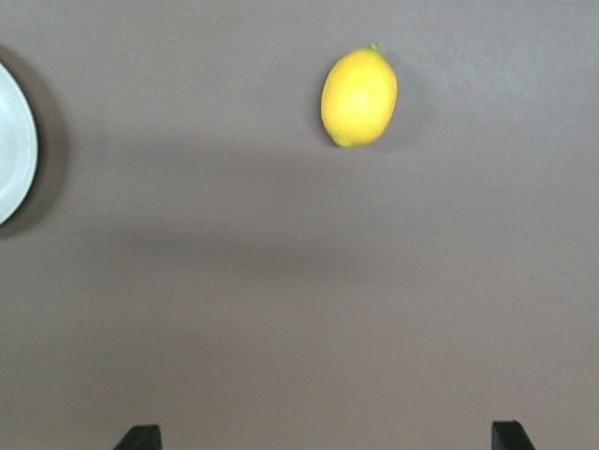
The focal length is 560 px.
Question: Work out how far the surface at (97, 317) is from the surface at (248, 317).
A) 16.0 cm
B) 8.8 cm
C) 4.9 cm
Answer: A

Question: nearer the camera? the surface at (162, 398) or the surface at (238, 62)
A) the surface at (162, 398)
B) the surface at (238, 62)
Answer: B

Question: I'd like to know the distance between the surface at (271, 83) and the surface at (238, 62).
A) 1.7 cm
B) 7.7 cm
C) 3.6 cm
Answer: C

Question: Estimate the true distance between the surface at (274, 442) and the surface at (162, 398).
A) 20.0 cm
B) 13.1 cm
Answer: B

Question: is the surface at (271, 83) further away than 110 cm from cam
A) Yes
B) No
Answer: B

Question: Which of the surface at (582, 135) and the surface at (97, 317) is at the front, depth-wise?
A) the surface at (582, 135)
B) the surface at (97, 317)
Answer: A

